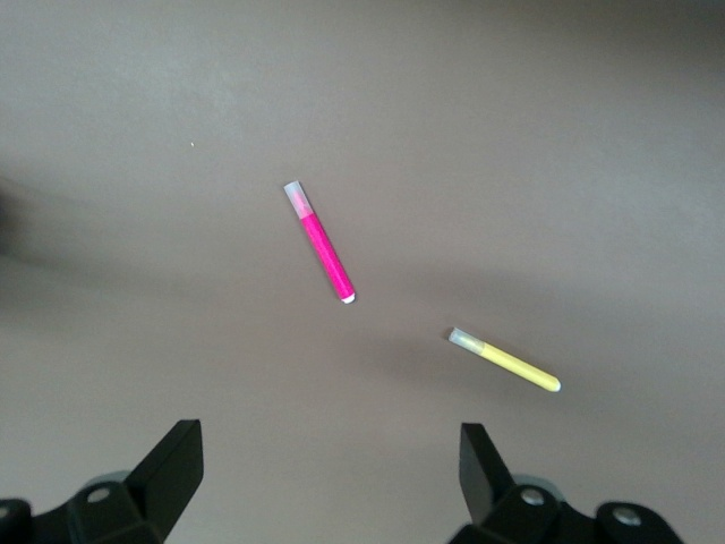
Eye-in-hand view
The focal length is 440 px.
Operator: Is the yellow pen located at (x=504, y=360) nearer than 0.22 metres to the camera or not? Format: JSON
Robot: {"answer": false}
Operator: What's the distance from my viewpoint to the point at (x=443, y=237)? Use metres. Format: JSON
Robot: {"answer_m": 0.446}
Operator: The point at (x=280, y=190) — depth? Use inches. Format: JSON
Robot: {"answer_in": 17.2}
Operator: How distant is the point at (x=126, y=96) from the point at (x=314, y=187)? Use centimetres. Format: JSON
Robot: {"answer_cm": 19.9}
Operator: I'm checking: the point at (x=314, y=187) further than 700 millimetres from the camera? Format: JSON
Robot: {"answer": false}
